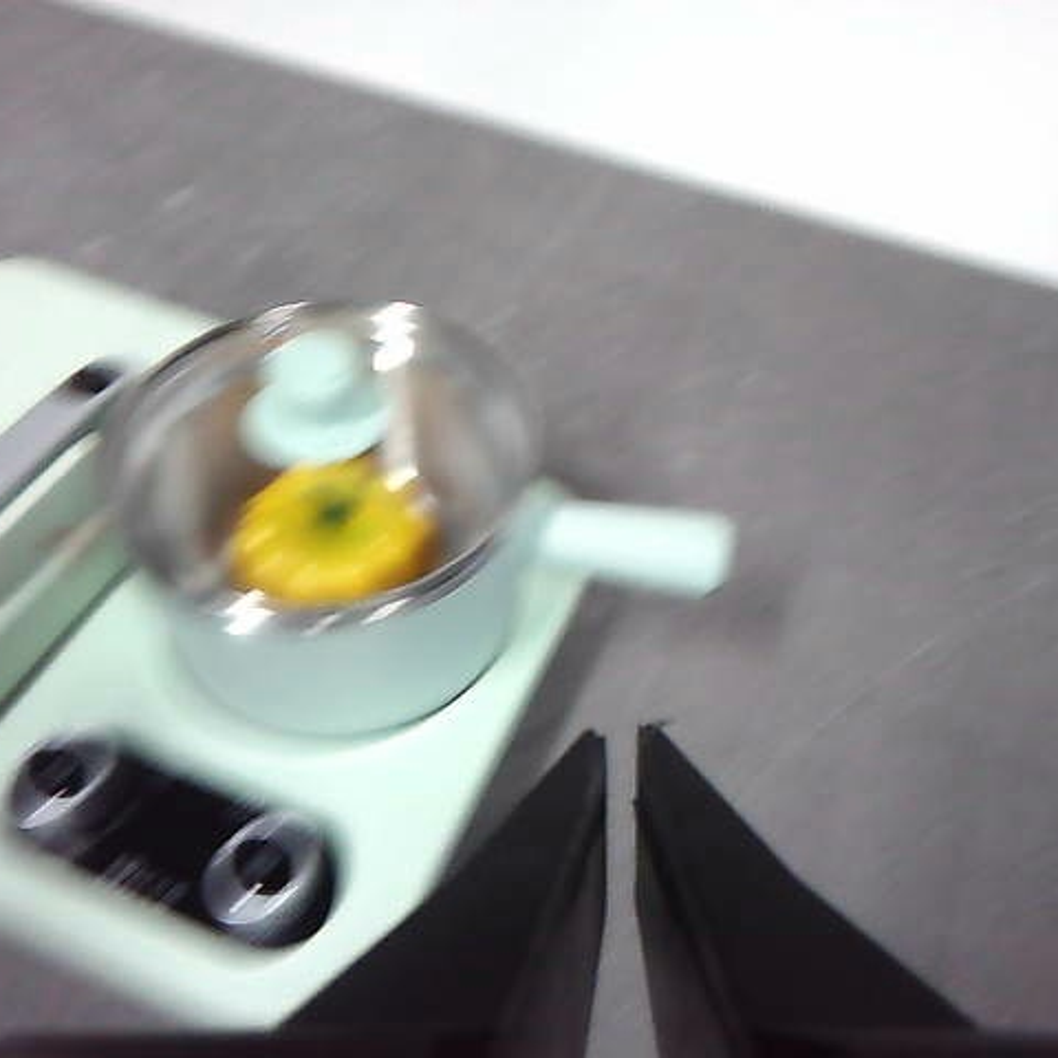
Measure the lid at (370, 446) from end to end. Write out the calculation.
Real span ≈ 15.4 cm
Edge pixels: (124, 533), (521, 394)
Span in pixels = √((521 − 124)² + (533 − 394)²) = 421 px
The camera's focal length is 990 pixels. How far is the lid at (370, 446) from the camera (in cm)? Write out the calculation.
Distance from the camera = focal length × real span / span in pixels = 990 × 15.4 / 421 = 36.2 cm
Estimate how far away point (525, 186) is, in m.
0.750
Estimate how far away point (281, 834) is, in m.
0.356
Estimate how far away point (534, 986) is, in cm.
7.5
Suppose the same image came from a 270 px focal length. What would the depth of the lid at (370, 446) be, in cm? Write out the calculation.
Distance from the camera = focal length × real span / span in pixels = 270 × 15.4 / 421 = 9.9 cm
